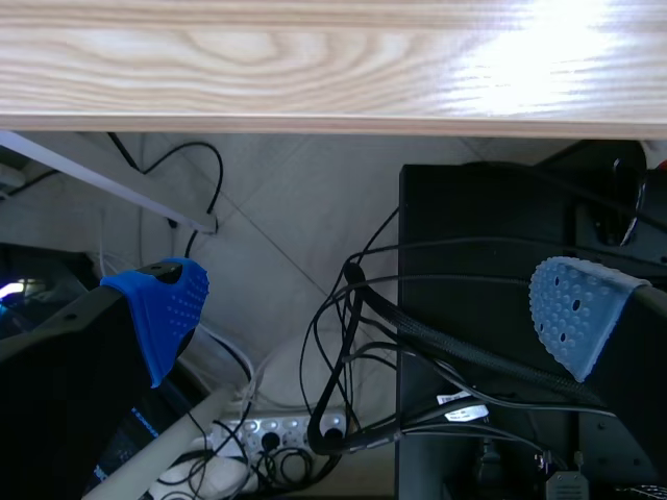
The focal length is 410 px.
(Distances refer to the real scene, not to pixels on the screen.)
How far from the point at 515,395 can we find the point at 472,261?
0.403ft

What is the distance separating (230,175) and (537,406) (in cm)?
74.9

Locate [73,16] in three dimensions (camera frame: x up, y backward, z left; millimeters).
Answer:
(96, -160, 104)

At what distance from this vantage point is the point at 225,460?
843mm

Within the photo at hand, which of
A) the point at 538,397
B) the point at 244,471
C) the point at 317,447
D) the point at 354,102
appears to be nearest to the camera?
the point at 354,102

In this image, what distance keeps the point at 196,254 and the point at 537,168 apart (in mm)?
707

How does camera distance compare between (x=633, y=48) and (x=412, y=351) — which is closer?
(x=633, y=48)

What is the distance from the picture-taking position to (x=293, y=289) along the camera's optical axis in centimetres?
87.7

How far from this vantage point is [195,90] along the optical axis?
0.158m

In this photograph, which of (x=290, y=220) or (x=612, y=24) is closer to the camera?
(x=612, y=24)

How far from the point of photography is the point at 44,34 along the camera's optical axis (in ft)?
0.524

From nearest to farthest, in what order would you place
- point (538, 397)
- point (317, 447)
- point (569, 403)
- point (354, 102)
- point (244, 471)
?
point (354, 102) → point (569, 403) → point (538, 397) → point (317, 447) → point (244, 471)

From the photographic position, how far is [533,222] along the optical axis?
38.7 cm

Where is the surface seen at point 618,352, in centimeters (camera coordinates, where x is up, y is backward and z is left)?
(-1.9, -8.1, -5.7)

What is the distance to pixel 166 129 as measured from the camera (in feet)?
0.547

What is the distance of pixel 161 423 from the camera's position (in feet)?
2.355

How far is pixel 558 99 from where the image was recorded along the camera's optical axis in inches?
6.20

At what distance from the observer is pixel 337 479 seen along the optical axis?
85.4 cm

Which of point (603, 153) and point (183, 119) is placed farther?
point (603, 153)

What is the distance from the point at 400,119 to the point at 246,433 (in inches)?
32.57

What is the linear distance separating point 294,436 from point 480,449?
57.2 cm

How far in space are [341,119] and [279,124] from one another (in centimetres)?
2.5

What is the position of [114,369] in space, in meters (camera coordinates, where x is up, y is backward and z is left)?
(-0.022, -0.080, 0.044)
